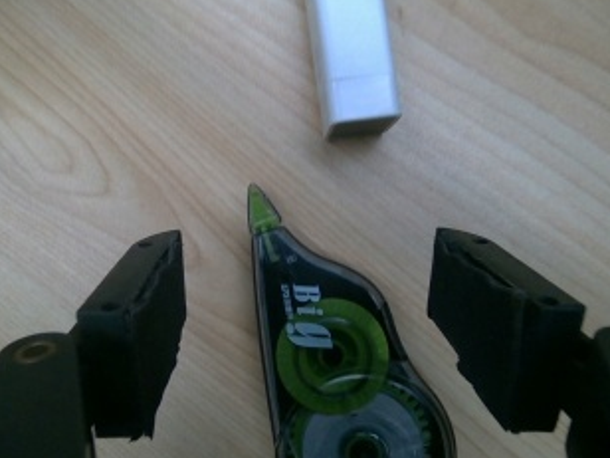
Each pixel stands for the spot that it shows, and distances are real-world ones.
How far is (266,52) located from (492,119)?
2.96 inches

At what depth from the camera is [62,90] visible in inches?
5.14

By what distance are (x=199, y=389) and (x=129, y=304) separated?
7.2cm

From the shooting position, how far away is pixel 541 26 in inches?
5.72

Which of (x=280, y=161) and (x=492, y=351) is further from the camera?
(x=280, y=161)

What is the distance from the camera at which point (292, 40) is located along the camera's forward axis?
0.452ft

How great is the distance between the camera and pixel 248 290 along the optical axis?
13.1 centimetres

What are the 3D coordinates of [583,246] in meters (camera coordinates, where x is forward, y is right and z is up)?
(0.141, 0.087, -0.006)

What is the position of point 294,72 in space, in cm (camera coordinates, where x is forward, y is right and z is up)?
(13.7, -0.4, 5.0)

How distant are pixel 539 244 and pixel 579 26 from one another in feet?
0.239

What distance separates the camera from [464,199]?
0.455ft

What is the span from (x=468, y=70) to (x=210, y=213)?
0.309ft

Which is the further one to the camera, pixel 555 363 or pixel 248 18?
pixel 248 18

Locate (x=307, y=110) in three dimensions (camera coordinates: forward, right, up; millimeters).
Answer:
(137, 1, 38)

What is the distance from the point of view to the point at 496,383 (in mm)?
77

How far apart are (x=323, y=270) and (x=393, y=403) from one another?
0.127ft

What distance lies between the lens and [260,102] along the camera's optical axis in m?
0.135

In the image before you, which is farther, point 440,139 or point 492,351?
point 440,139

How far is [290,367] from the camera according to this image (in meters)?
0.114

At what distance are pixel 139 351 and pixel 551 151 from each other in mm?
136

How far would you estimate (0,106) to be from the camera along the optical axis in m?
0.128
